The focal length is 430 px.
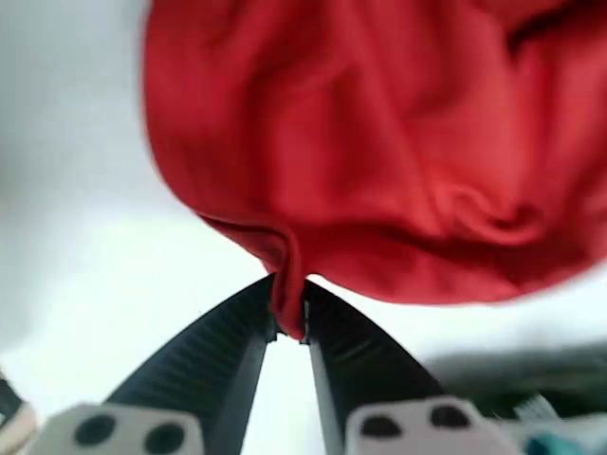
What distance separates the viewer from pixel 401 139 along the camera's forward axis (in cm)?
13.2

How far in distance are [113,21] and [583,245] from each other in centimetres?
16.6

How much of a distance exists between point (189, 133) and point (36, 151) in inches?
1.80

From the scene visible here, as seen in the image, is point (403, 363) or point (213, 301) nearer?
point (403, 363)

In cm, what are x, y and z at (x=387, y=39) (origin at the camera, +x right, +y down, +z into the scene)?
(2.1, -5.4, 12.2)

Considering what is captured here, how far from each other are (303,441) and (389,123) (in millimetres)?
141

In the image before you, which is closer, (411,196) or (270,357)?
(411,196)

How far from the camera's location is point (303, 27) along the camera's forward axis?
4.62 inches

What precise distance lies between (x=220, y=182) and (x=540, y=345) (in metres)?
0.148

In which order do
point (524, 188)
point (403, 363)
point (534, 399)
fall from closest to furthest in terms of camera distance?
1. point (403, 363)
2. point (524, 188)
3. point (534, 399)

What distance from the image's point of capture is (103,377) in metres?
0.162

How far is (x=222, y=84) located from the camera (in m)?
0.123

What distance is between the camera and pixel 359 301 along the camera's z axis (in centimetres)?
15.9

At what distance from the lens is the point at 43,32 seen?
4.57 inches

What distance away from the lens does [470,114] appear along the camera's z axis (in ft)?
0.427

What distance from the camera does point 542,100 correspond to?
0.133 metres

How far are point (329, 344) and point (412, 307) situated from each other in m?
0.071

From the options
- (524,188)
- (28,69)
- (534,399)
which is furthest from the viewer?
(534,399)

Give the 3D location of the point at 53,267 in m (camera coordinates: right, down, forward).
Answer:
(-0.086, 0.013, 0.143)

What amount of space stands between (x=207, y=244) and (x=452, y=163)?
0.085 m

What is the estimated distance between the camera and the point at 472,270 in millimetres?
149

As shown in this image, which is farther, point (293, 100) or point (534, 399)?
point (534, 399)

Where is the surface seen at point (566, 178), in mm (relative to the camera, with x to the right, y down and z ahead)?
(85, -16, 144)
